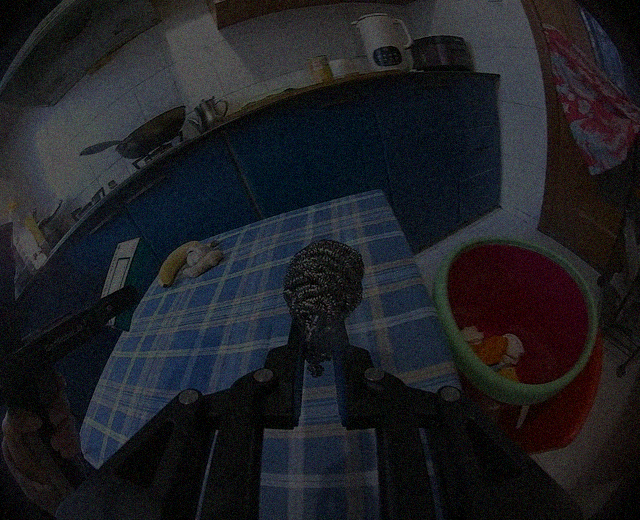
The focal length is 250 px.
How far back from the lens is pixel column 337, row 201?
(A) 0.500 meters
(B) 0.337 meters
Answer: A
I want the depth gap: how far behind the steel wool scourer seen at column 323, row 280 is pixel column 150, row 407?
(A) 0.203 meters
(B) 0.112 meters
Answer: B
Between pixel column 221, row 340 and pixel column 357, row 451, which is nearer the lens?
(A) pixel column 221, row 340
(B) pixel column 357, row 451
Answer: B
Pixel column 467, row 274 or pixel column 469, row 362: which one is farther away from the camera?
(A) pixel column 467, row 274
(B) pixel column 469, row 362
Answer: A
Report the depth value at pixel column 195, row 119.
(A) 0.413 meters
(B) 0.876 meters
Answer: B
